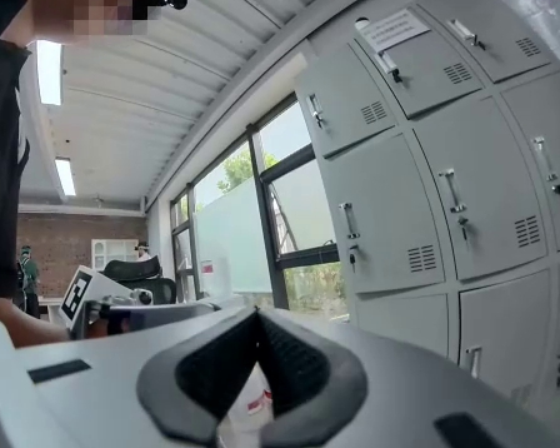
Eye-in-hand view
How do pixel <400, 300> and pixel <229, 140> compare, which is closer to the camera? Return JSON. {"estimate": "pixel <400, 300>"}
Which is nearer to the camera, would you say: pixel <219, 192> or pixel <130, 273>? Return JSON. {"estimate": "pixel <130, 273>"}
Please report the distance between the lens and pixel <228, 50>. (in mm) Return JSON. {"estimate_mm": 1321}
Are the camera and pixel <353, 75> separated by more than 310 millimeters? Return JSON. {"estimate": true}
